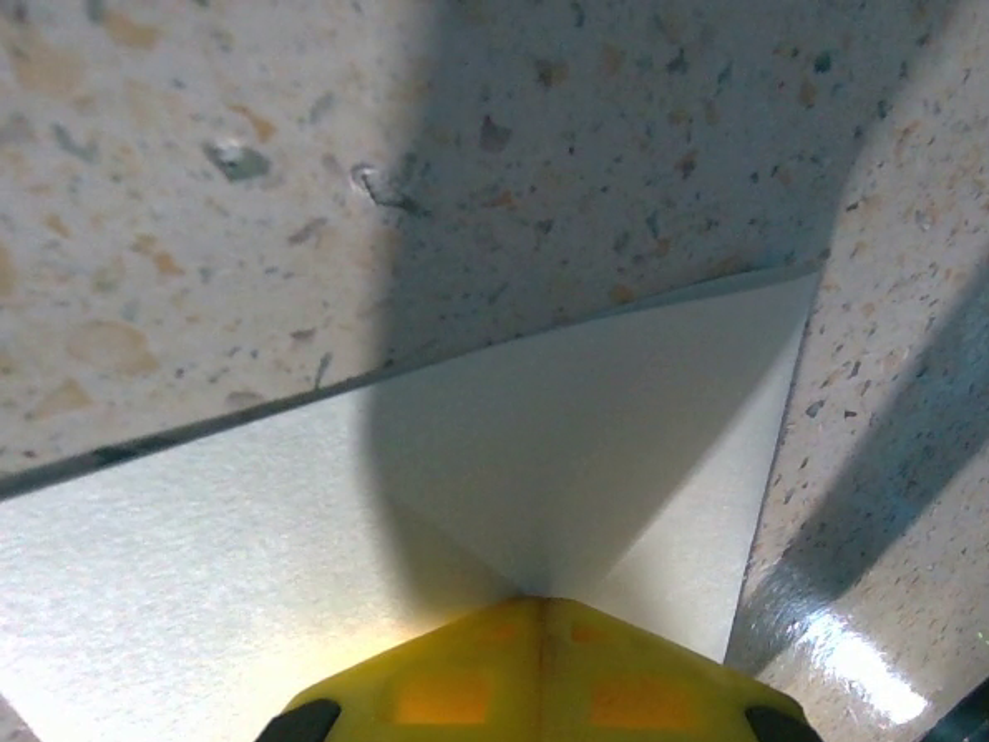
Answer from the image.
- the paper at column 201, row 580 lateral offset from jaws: 3.3cm to the left
